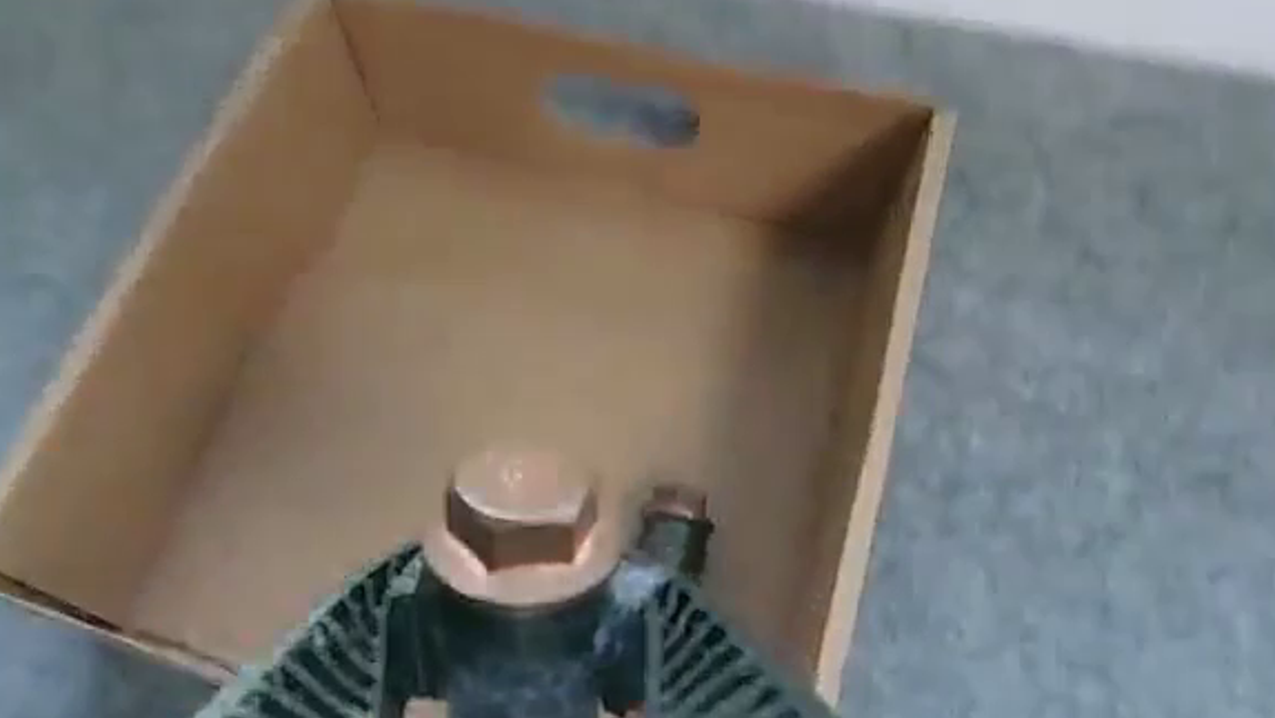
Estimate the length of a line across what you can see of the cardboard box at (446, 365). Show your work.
Real span ≈ 20.1 cm
Opposite edges: (104, 297), (886, 453)
Apparent span = sqrt((886 - 104)^2 + (453 - 297)^2) = 797 px
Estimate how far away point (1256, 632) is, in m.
0.270
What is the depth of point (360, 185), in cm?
35.1
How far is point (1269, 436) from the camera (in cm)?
29.7
